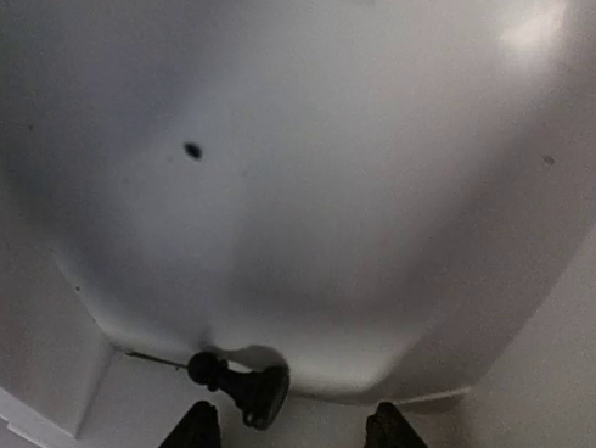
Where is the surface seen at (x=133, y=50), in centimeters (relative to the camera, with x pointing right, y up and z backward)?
(-2.0, 2.1, -4.3)

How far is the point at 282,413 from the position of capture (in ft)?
0.328

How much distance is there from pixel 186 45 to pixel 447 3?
2.8cm

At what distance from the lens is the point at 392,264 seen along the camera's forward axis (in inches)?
2.40

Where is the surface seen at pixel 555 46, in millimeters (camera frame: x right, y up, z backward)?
(26, 18, -33)

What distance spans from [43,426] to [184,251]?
3.01 inches

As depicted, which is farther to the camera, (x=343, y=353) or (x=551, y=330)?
(x=343, y=353)

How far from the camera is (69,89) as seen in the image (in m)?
0.049

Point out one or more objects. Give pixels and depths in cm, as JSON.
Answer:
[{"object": "black pawn", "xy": [242, 385], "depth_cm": 9.1}, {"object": "white tray", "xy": [315, 150], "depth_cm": 4.9}]

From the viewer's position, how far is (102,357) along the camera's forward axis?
4.10 inches

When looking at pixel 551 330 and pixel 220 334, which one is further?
pixel 220 334

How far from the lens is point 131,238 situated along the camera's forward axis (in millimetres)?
69

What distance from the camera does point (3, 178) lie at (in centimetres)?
6.4

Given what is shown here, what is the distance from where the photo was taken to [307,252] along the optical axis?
6.2 cm

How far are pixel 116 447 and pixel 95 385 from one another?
0.019m

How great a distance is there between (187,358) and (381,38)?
92mm

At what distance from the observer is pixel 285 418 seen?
0.324 feet
